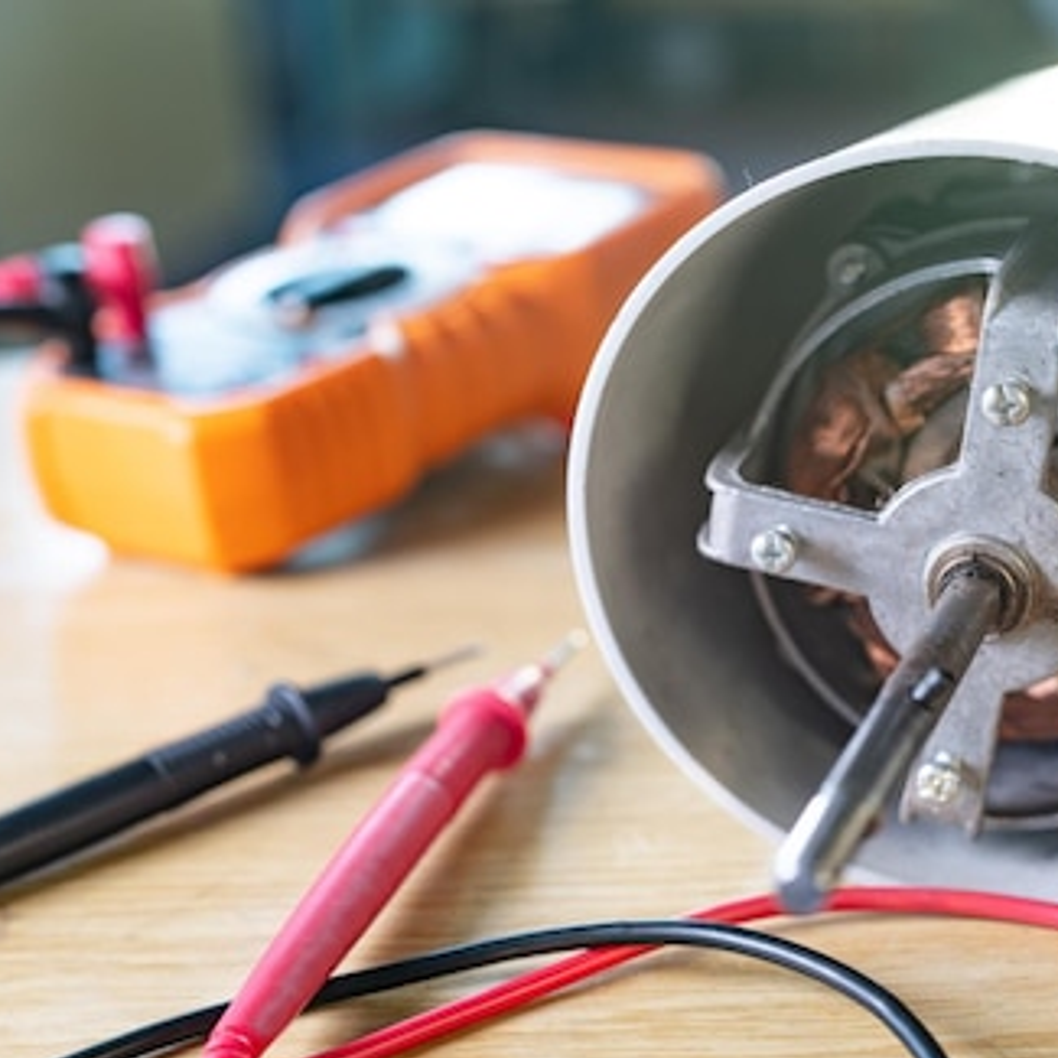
[request] Check which of the orange multimeter casing at (356, 343) and the metal motor casing at (779, 291) is farther from the camera.
[A] the orange multimeter casing
[B] the metal motor casing
[reply] [A]
[request] Check which of the motor shaft and the spot at (209, 590) is farther from the camera.
[A] the motor shaft
[B] the spot at (209, 590)
[reply] [B]
[request] How far into the scene is the spot at (4, 779), counting from the camera?
[A] 710mm
[B] 471mm
[reply] [B]
